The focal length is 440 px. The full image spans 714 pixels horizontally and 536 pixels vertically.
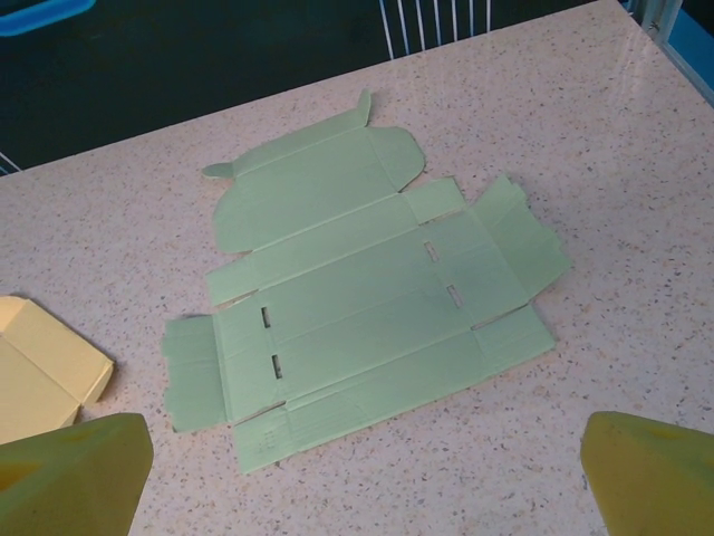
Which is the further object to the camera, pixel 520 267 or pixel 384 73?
pixel 384 73

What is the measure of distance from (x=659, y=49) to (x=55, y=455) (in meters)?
0.556

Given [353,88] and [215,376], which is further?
[353,88]

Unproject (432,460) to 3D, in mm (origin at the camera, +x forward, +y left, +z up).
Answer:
(275, -47, -119)

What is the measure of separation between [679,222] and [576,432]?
0.176 meters

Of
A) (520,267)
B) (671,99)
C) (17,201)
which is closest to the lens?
(520,267)

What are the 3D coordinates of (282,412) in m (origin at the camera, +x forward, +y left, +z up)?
(0.314, 0.055, -0.101)

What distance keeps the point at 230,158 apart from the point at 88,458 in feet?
1.450

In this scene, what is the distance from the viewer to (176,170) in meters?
0.489

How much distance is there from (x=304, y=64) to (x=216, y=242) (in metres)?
0.234

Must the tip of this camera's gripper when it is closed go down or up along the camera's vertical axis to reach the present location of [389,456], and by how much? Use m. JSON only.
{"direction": "down", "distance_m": 0.084}

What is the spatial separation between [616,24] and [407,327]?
0.390 meters

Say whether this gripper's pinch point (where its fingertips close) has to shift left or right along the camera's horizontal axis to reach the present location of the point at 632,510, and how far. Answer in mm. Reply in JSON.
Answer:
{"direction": "right", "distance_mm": 48}

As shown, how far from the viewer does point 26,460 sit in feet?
0.233

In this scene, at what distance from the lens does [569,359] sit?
286 mm

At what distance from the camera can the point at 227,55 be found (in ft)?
1.557

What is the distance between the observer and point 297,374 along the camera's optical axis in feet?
1.070

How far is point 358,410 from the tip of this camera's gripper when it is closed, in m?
0.217

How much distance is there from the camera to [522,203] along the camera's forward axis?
0.325 metres

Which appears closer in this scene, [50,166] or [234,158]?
[234,158]

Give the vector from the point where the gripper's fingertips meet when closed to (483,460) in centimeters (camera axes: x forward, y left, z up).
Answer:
(17.5, -7.6, -8.1)

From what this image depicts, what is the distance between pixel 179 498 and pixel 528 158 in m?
0.382

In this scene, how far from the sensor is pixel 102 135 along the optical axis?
53.9 cm

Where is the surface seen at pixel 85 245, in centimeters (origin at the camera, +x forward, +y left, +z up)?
(46.1, 29.1, 2.9)

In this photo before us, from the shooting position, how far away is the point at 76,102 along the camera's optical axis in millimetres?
499

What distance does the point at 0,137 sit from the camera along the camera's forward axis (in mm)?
526

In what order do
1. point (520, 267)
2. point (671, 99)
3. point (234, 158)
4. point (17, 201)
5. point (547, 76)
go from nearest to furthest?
1. point (520, 267)
2. point (671, 99)
3. point (547, 76)
4. point (234, 158)
5. point (17, 201)
